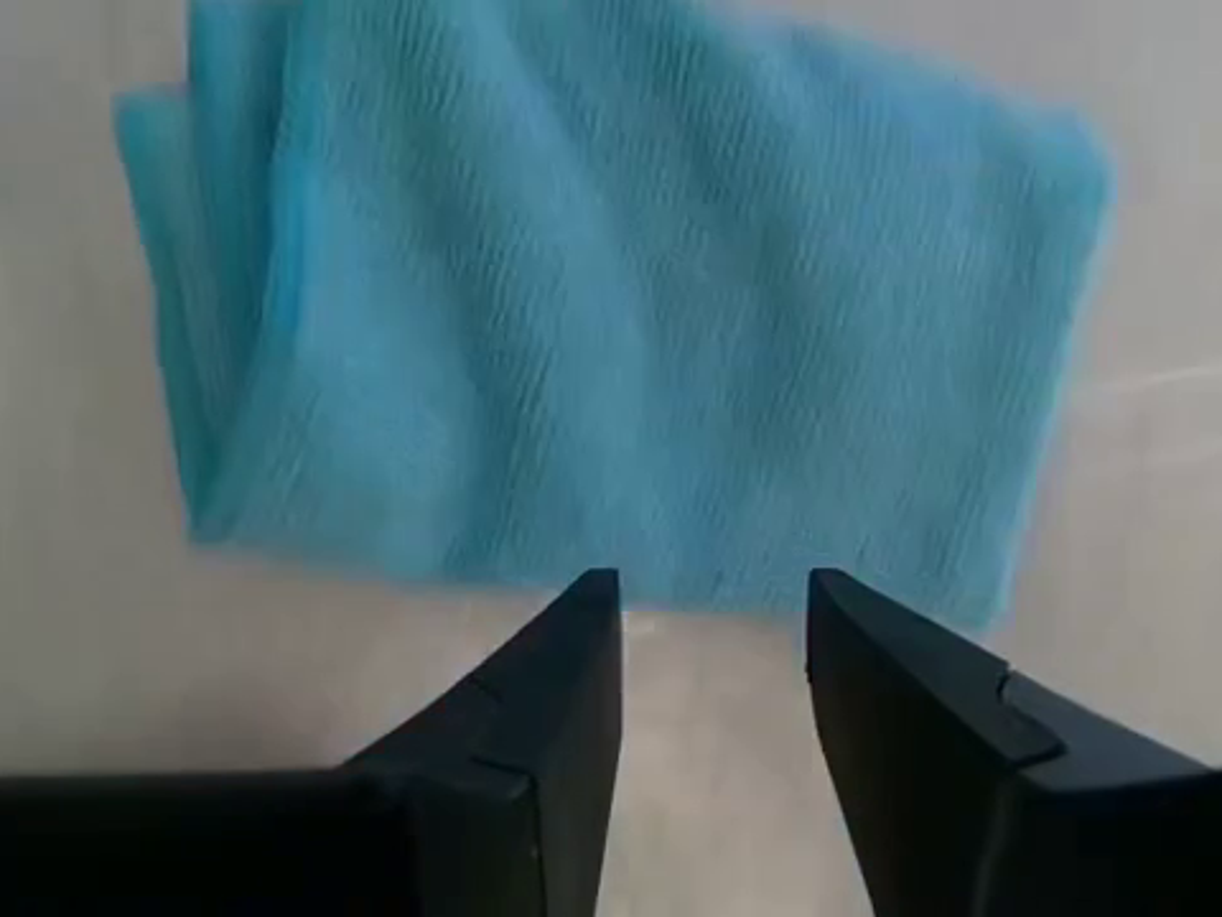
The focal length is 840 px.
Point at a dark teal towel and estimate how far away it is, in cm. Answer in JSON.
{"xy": [619, 263], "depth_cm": 13.7}
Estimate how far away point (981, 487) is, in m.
0.147
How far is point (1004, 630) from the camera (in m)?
0.186
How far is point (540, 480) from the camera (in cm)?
14.3
